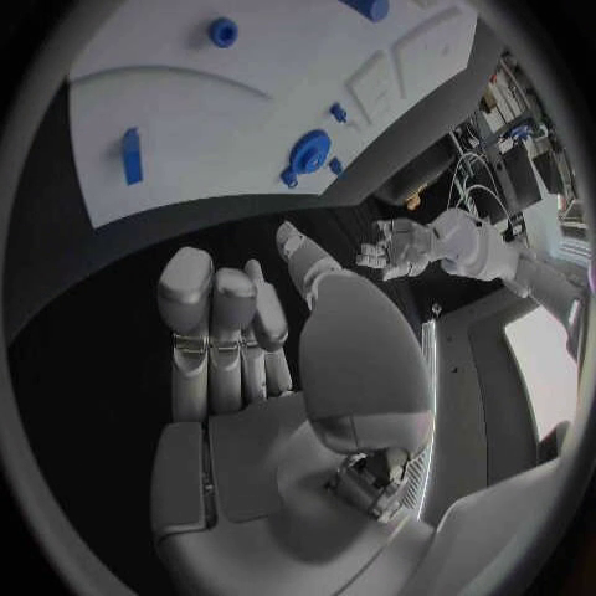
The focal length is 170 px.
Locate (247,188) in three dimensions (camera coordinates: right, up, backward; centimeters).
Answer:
(-5.9, 11.5, -19.6)

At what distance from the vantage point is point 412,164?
898 millimetres

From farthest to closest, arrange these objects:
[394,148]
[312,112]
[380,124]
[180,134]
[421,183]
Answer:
[421,183], [394,148], [380,124], [312,112], [180,134]

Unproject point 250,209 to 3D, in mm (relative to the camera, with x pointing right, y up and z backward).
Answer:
(-71, 117, -256)

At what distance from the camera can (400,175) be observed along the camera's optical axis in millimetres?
994

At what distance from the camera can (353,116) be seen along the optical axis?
6.39 inches

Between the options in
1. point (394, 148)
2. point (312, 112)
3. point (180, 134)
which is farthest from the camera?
point (394, 148)

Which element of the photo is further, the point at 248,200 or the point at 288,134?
the point at 248,200

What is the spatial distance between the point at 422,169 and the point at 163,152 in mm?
1470

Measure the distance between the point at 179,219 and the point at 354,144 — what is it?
0.284 m

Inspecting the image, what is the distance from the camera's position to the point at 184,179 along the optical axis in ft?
0.401

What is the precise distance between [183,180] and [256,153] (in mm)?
80

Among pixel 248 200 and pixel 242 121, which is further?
pixel 248 200

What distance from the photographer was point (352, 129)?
7.42 inches

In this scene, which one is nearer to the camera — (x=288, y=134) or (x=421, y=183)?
(x=288, y=134)

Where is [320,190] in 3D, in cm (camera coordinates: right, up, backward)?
(6.1, 18.7, -33.2)

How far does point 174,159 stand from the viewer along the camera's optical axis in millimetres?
98

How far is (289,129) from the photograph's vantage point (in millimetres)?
145

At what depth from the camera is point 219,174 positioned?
0.481 ft

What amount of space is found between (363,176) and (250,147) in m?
0.392

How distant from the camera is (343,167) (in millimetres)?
283

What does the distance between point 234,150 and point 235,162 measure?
0.014m

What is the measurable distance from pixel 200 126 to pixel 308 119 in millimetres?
115
